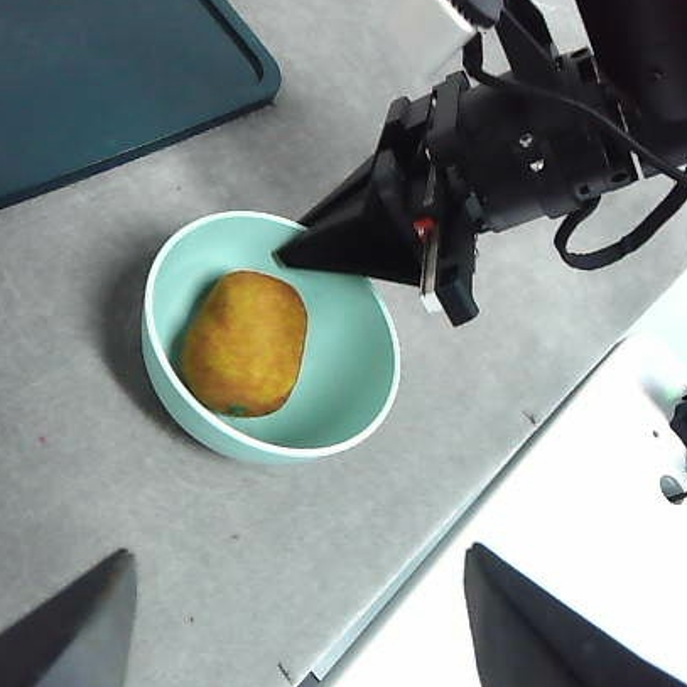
1. Advance the TCP 20 centimeters along its approach direction: would it remain short of the dark teal tray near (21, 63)? True or false?
True.
2. Forward distance along the tool axis, fingertips to the bowl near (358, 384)? Answer in centimetres.
Roughly 23.7 centimeters.
3. Do the fingers need to come up or go down in the wrist cam's view to aim at the dark teal tray?
Up.
4. For alignment with the dark teal tray, what lateral step should the arm take? Answer in centimetres.
Left by 14.5 centimeters.
